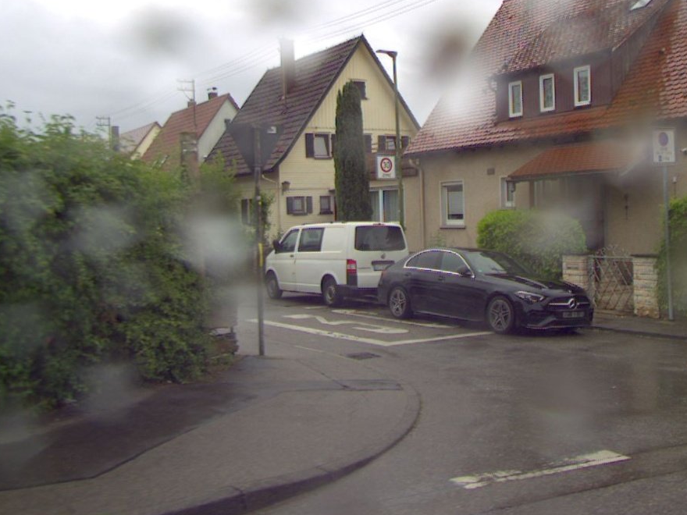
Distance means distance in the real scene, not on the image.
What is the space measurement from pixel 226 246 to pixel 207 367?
1521 mm

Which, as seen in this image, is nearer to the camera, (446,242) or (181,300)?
(181,300)

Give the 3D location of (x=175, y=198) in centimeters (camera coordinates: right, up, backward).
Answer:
(-180, 61, -818)

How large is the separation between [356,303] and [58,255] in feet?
39.8

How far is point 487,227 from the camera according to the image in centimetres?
1815

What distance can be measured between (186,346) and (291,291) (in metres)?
12.9

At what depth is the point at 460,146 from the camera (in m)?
23.0

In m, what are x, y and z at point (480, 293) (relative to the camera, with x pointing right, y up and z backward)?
(2.38, -0.61, -13.54)

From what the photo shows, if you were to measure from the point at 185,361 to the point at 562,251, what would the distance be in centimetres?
1022

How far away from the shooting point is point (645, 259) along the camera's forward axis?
14.5m

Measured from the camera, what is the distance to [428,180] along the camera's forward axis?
80.0 ft

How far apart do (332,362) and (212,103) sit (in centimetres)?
3897

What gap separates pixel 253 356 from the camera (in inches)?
394

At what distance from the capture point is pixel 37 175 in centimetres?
544

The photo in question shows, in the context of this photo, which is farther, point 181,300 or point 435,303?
point 435,303

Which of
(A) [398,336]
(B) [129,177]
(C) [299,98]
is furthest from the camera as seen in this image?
(C) [299,98]

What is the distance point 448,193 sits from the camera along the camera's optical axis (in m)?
23.9

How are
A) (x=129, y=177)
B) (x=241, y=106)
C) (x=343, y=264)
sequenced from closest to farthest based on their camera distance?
(x=129, y=177) < (x=343, y=264) < (x=241, y=106)

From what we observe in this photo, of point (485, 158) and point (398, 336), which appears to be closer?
point (398, 336)

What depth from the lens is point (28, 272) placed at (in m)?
5.32

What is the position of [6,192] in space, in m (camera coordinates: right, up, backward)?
(-2.29, 0.43, -5.17)

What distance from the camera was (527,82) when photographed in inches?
819

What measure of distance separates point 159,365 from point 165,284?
94 centimetres
